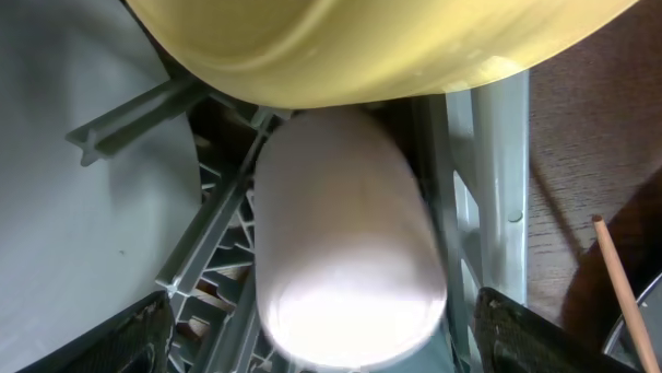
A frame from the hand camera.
Give me the depth of the pink cup at 342,237.
a) 8.2 inches b) 5.7 inches c) 4.0 inches d) 11.8 inches
Answer: c
How far does the camera sit from point 370,290?
a) 2.0 inches b) 4.0 inches c) 1.0 inches
Answer: b
what depth is point 624,175 at
a) 7.5 inches b) 13.2 inches
Answer: a
I'm trying to tell which is farther from the camera, point 450,202 or point 85,128.
a) point 85,128 b) point 450,202
Answer: b
So how far away from us is point 435,102 in this picture?
a) 10.1 inches b) 2.3 inches c) 4.8 inches
Answer: c
Camera-to-point 633,219 range?
a) 13.7 inches b) 8.0 inches
Answer: b
What's the camera depth reading for point 132,167?
a) 12.6 inches b) 6.1 inches c) 4.2 inches d) 8.7 inches
Answer: b
distance from point 370,290 to the pink cup at 342,237? I need it in inches.
Answer: 0.7 inches
